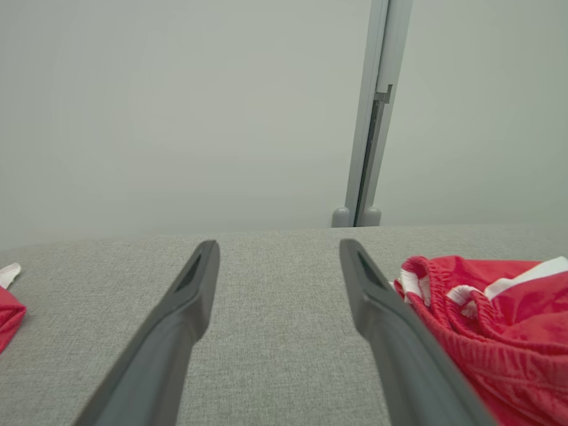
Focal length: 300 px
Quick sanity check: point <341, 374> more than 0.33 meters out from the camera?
no
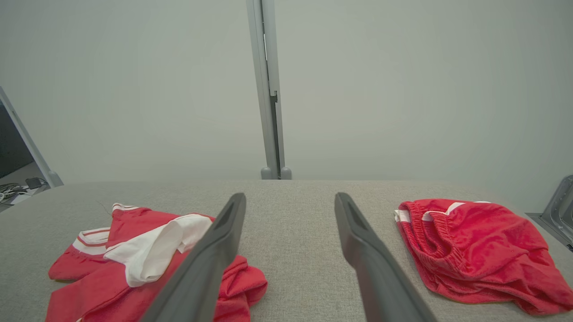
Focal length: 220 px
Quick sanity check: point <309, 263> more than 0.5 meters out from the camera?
no
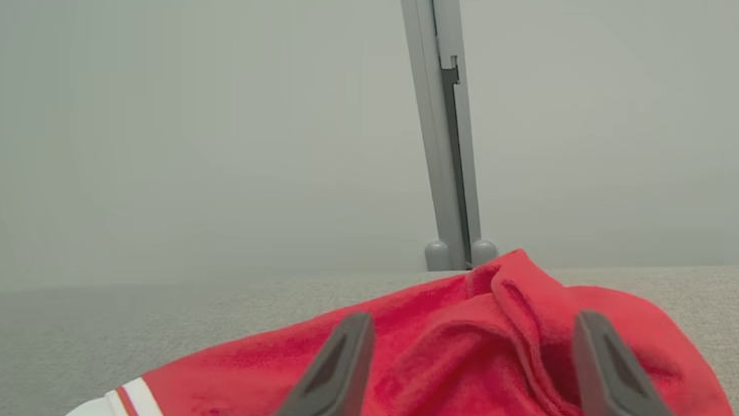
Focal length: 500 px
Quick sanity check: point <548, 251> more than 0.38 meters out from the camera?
yes
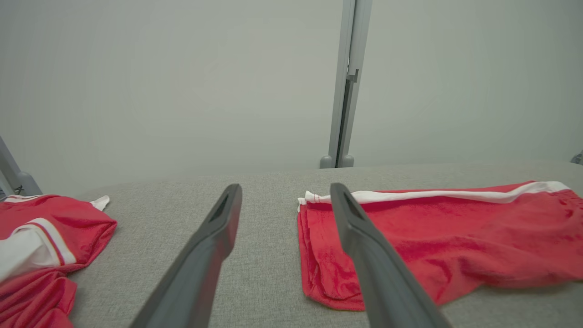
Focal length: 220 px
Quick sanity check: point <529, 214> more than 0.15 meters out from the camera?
yes
